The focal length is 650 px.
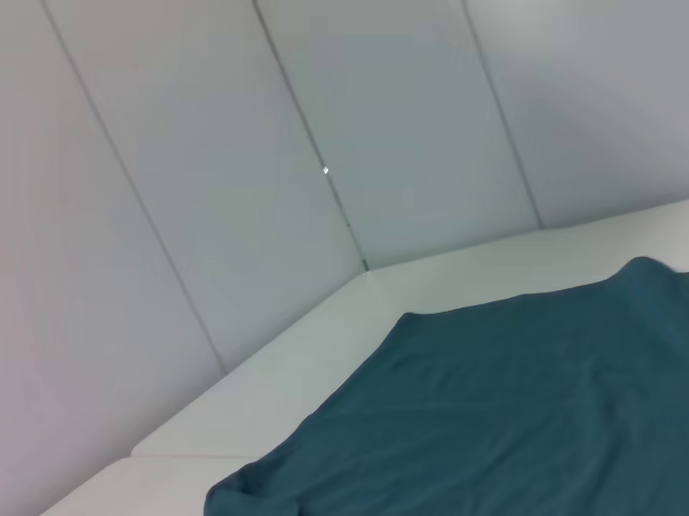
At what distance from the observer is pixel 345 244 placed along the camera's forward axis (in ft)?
4.225

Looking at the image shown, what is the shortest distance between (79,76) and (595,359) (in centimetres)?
80.2

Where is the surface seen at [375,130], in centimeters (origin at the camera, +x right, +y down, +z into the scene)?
(4.4, -23.2, 116.0)

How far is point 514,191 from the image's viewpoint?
3.462 feet

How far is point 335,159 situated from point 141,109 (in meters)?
0.371

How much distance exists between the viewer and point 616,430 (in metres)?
0.473

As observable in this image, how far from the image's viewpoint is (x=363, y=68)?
1.118 metres

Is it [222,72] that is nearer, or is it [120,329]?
[120,329]

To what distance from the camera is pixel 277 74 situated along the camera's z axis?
1219 millimetres

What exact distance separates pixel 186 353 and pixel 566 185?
643 mm

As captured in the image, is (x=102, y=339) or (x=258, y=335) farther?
(x=258, y=335)

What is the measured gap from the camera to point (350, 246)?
129.5 cm

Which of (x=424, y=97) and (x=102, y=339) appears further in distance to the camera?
(x=424, y=97)

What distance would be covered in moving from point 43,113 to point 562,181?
76.0cm

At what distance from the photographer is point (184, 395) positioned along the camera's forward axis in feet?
3.329

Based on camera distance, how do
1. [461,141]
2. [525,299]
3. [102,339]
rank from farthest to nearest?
[461,141], [102,339], [525,299]

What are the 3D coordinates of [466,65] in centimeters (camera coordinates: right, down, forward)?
(17.8, -30.2, 100.9)

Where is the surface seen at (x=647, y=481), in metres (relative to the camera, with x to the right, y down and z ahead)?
(0.185, 0.137, 0.410)

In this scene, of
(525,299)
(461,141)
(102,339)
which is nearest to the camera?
(525,299)

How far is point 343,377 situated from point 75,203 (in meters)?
0.462

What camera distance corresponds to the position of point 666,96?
0.874 meters

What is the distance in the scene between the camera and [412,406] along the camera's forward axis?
64.5 centimetres

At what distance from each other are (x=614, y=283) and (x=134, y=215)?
68.2 cm
